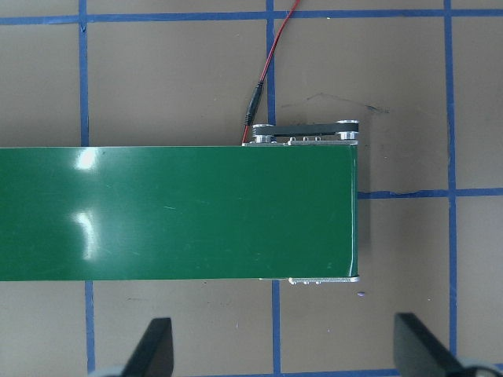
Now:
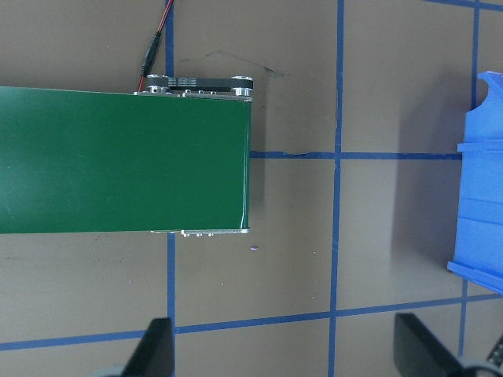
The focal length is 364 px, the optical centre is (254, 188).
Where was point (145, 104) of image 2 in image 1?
[252, 154]
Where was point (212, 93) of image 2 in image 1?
[317, 138]
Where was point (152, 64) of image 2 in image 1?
[255, 113]
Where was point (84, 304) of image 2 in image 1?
[194, 345]
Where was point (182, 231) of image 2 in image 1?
[290, 279]
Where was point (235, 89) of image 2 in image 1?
[340, 134]
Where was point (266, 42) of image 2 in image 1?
[368, 80]
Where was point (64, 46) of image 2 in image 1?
[176, 103]
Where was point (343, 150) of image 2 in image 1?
[457, 187]
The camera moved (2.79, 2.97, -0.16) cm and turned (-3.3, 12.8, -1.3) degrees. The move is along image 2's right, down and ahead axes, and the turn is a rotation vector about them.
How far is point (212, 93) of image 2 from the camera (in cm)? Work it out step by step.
Same point in image 1: (317, 138)
Lens distortion: small
With the camera's turn undone = (317, 138) rotated by (3.3, -12.8, 1.3) degrees = (237, 118)
Parallax in x = 237 - 212 = 25 px
Pixels from centre = 237 - 254 = -17 px
Depth = (focal length · move right - pixels from centre · move ahead) / parallax = (364 · 2.79 - (-17) · (-0.16)) / 25 = (1015.56 - 2.72) / 25 = 1012.84 / 25 = 40.5 cm
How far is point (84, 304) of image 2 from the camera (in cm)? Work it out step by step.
Same point in image 1: (194, 345)
Lens distortion: small
With the camera's turn undone = (194, 345) rotated by (3.3, -12.8, 1.3) degrees = (105, 328)
Parallax in y = 328 - 304 = 24 px
Pixels from centre = 328 - 188 = 140 px
Depth = (focal length · move down - pixels from centre · move ahead) / parallax = (364 · 2.97 - 140 · (-0.16)) / 24 = (1081.08 - (-22.4)) / 24 = 1103.48 / 24 = 46.0 cm
